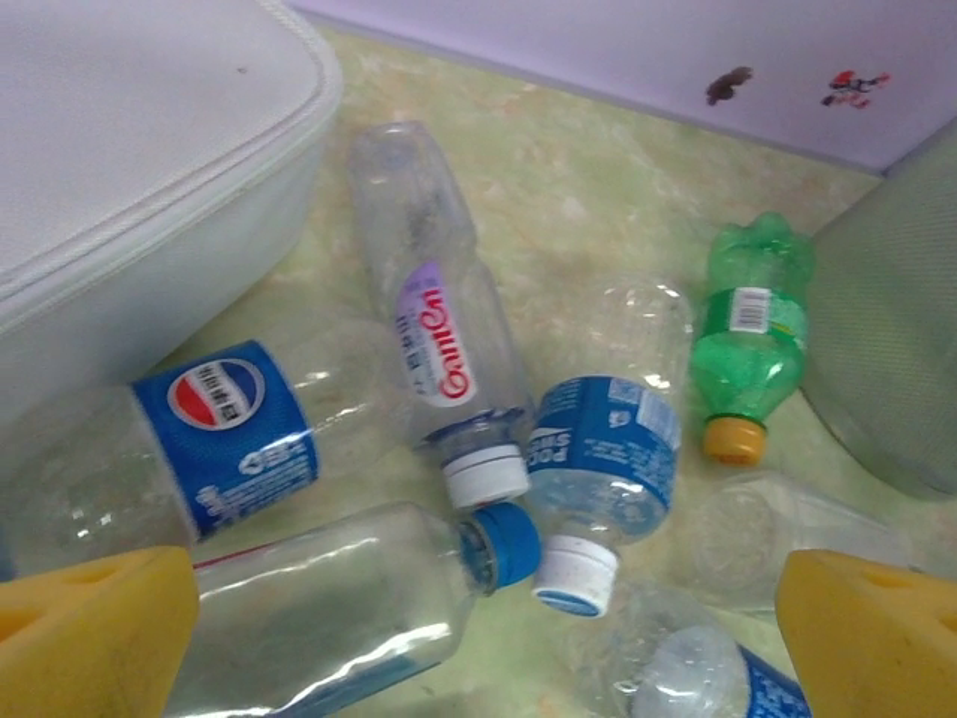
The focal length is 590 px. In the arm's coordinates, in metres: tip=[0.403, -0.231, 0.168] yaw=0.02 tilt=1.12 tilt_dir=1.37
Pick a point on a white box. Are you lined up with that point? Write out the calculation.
White box: at (135, 165)
Going straight down, the gripper lands at: (348, 618)
Error right in the image ~ -0.087 m
Error up in the image ~ 0.108 m
Image right, in the arm's axes = (cos(yaw), sin(yaw)) = (cos(0.02), sin(0.02)) = (1.000, 0.020)
Image up, in the arm's axes = (-sin(yaw), cos(yaw)) = (-0.020, 1.000)
Move = error right * image right + error up * image up = -0.087 * (1.000, 0.020) + 0.108 * (-0.020, 1.000) = (-0.089, 0.106) m
New position = tip + move = (0.403, -0.231) + (-0.089, 0.106) = (0.314, -0.125) m
Length of the move = sqrt((-0.089)**2 + 0.106**2) = 0.138 m
Lined up (within 0.02 m)? 0.138 >= 0.02, so no
